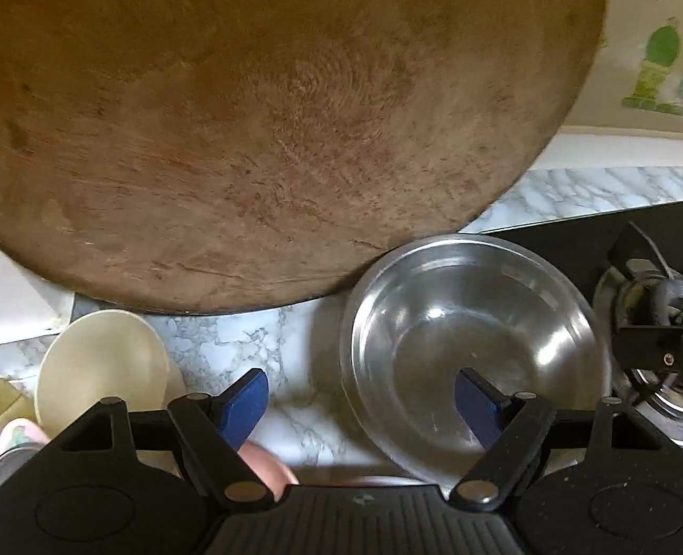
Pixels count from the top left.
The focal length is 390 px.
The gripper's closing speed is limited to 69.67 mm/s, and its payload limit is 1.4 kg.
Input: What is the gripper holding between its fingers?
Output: Nothing
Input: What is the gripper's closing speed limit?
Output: 69.67 mm/s
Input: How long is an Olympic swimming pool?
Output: 50 metres
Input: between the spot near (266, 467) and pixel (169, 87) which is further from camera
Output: The spot near (266, 467).
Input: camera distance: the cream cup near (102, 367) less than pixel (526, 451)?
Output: Nope.
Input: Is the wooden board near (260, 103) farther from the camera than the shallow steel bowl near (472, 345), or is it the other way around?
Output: The shallow steel bowl.
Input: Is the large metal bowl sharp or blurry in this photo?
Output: Sharp
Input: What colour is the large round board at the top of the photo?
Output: The large round board is brown.
